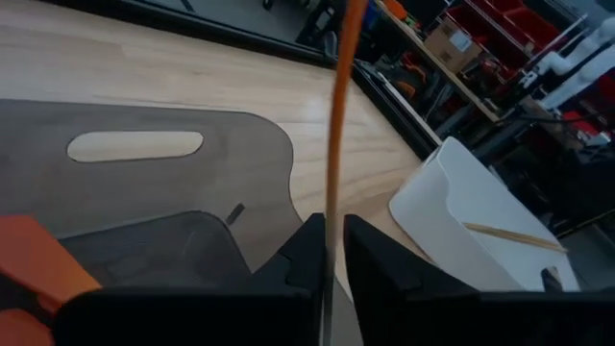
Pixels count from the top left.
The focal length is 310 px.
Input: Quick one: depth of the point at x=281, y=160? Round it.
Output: Somewhere near 30 cm.
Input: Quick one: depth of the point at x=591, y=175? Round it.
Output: Somewhere near 38 cm.
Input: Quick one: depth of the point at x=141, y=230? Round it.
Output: Somewhere near 18 cm.
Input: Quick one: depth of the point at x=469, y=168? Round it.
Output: Somewhere near 38 cm.
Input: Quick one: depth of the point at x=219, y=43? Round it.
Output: Somewhere near 38 cm.
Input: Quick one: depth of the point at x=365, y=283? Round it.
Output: Somewhere near 8 cm.
